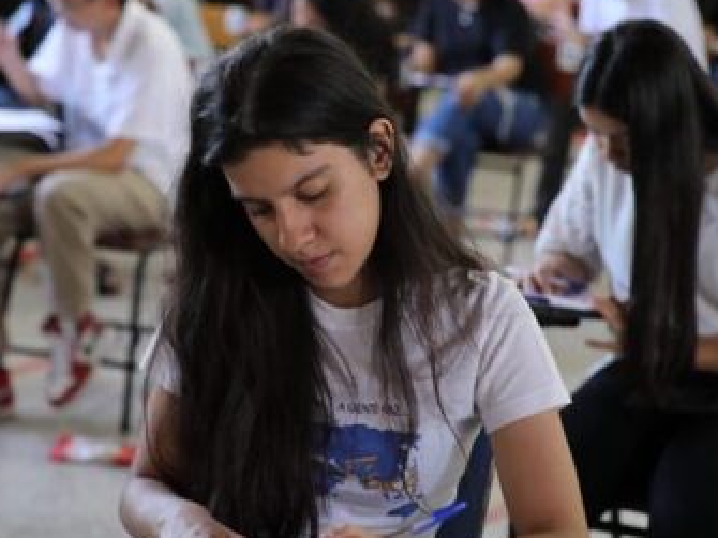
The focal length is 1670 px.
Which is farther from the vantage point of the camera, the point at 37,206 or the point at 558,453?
the point at 37,206

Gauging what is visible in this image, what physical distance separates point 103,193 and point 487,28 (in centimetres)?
233

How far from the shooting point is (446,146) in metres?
5.54

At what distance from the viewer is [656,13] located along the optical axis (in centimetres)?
591

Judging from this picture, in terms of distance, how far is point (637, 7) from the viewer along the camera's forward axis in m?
6.03

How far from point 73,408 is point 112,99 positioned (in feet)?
2.46

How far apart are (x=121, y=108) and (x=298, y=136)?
2433 millimetres

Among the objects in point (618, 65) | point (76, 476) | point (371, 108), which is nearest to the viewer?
point (371, 108)

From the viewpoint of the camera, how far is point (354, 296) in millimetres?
1652

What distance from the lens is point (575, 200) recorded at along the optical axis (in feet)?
8.70

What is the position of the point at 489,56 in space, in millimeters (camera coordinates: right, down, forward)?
(453, -735, 5782)

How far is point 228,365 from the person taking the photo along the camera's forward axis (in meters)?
1.65

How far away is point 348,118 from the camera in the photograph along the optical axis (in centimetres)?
153

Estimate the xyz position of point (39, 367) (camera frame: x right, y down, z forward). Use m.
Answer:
(-0.83, 0.26, 4.31)

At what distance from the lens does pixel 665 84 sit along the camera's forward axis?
7.69 feet

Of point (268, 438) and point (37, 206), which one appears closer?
point (268, 438)

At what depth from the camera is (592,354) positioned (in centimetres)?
456

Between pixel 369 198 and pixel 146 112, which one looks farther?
pixel 146 112

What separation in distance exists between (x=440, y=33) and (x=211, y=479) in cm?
434

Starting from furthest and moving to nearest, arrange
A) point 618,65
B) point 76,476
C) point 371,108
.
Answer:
1. point 76,476
2. point 618,65
3. point 371,108

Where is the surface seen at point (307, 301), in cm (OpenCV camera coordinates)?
(-5, 3, 165)

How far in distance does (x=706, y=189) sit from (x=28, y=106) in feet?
8.12

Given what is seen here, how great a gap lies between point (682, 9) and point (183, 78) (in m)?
2.55
